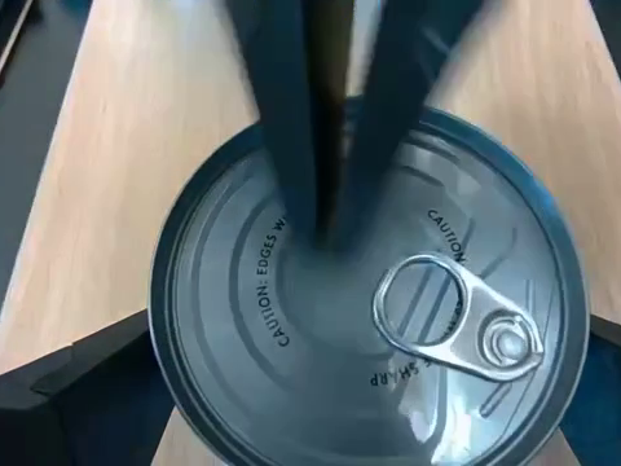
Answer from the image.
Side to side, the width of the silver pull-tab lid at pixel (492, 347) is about 2 centimeters.
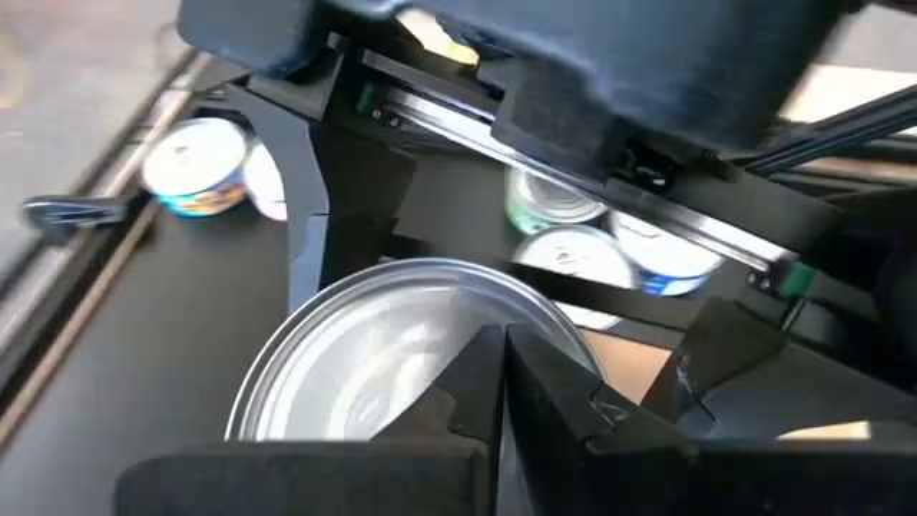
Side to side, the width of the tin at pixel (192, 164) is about 8 centimeters.
